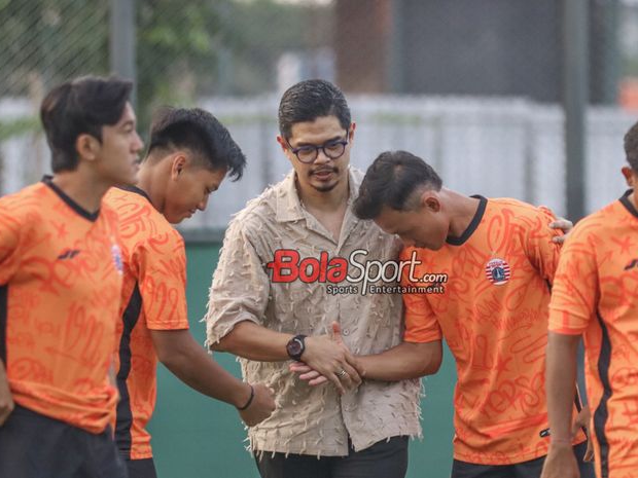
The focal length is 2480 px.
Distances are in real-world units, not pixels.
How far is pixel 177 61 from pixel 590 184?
2.48 m

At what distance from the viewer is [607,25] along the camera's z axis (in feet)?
54.9

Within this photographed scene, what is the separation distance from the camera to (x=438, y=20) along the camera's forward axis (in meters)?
25.4

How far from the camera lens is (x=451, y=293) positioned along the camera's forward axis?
8.78m

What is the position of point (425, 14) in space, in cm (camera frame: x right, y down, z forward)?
(106, -223, 2466)

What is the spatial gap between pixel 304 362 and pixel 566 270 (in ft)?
5.63

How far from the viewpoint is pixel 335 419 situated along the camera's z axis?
29.8 feet

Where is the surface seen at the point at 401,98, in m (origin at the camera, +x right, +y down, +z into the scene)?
(0.72, -1.22, 21.52)

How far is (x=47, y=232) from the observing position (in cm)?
678

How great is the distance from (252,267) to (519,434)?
1.20 m

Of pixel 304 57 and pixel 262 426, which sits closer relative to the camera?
pixel 262 426

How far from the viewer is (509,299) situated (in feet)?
28.4

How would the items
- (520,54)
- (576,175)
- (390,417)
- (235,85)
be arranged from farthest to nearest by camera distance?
(520,54) → (235,85) → (576,175) → (390,417)

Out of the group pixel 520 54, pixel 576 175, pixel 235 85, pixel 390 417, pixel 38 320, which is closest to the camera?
pixel 38 320

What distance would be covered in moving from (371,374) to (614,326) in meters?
1.77

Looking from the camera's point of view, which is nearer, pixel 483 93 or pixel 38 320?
pixel 38 320

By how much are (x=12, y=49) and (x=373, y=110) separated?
6.98 metres

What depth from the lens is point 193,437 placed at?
1176cm

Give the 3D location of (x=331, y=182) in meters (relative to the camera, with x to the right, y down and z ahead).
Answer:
(0.05, -0.21, 8.99)

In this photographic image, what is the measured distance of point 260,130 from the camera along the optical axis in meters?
16.3

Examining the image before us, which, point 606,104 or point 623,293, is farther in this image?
point 606,104

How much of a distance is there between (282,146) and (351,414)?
3.38 ft

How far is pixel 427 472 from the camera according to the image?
11.7 m
